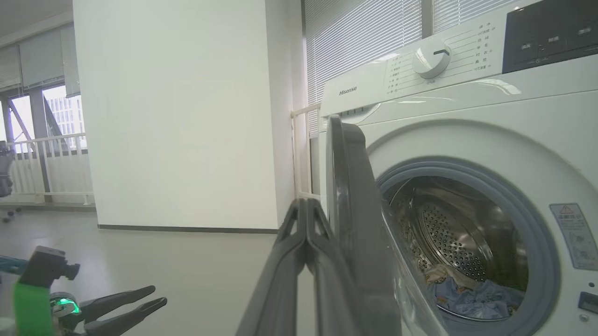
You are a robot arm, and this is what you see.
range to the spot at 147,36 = 6.2 feet
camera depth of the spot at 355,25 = 5.4 feet
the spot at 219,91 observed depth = 6.1 feet
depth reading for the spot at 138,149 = 6.9 feet
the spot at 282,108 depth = 6.6 feet
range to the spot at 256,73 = 5.9 feet
